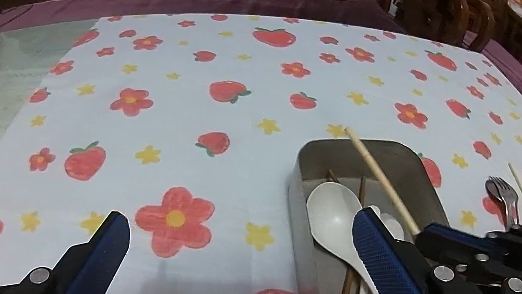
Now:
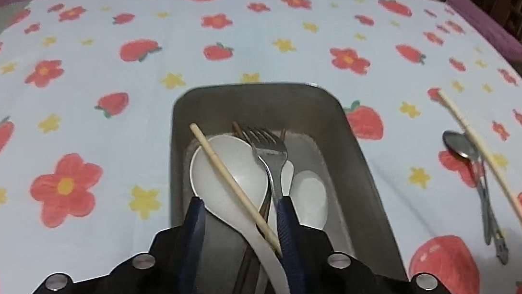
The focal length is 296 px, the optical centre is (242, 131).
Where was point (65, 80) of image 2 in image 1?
[157, 113]
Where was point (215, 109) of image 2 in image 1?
[317, 158]
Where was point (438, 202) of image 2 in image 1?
hidden
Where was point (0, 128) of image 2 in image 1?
[88, 152]
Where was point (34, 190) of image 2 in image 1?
[140, 220]
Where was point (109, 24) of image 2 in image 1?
[191, 60]
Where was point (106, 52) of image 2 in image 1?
[195, 89]
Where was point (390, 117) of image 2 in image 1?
[445, 168]
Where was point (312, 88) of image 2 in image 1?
[399, 145]
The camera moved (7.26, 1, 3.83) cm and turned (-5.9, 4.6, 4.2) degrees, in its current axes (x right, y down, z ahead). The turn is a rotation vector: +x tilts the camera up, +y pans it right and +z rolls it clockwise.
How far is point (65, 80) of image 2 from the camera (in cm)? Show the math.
In image 1: (157, 113)
Lens distortion: too large to triangulate
Estimated depth ≈ 29.4 cm
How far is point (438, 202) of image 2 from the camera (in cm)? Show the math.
In image 1: hidden, so can't triangulate
Estimated depth ≈ 21.6 cm
